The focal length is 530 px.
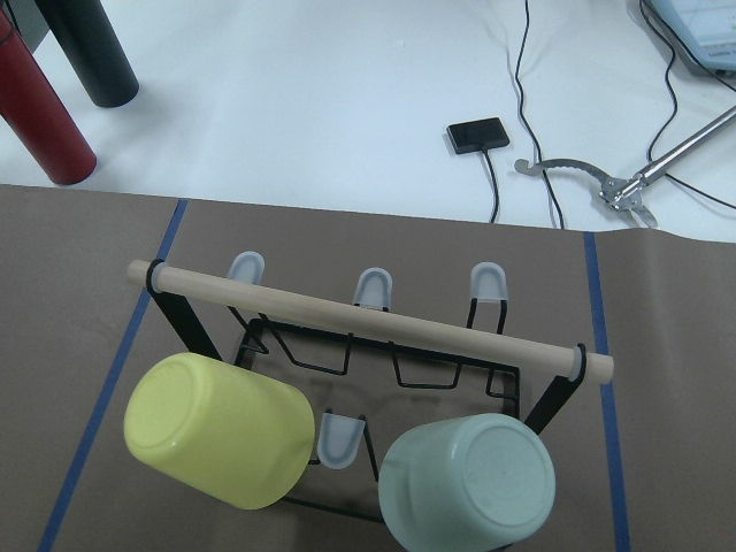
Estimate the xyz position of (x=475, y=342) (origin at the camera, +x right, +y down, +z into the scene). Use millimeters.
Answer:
(52, 31, 258)

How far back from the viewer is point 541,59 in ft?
2.768

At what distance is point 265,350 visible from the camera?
1.451 feet

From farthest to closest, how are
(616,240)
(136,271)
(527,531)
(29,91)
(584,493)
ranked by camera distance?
(29,91), (616,240), (584,493), (136,271), (527,531)

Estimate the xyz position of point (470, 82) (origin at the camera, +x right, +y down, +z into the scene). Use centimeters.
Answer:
(15.7, -29.9, 81.5)

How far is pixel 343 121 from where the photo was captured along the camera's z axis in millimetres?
772

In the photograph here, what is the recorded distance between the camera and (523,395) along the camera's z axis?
42.2 centimetres

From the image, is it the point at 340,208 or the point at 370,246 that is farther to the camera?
the point at 340,208

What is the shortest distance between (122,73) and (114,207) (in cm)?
30.5

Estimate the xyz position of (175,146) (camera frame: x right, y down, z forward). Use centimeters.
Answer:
(-27.0, -18.5, 74.9)

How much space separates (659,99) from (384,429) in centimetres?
67.8

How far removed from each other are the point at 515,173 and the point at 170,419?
0.572 m

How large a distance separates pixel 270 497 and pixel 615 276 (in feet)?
1.164

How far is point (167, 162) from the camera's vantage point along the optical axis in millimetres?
731

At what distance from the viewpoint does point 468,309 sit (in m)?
0.466

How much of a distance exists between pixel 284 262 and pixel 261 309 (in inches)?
8.94

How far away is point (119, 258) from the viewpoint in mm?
512

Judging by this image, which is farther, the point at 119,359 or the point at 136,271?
the point at 119,359

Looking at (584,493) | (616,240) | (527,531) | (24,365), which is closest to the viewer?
(527,531)

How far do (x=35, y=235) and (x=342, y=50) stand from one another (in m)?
0.555

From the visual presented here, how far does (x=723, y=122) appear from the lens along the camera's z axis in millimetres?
729

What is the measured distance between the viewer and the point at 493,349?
0.257m
